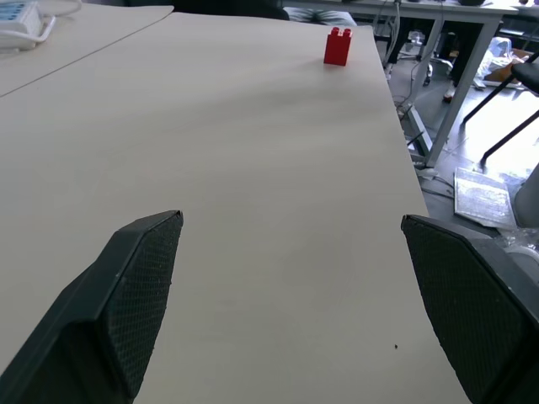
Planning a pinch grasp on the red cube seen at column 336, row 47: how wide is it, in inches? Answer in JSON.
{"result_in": 1.4}
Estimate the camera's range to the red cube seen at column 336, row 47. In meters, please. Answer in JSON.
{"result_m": 0.483}
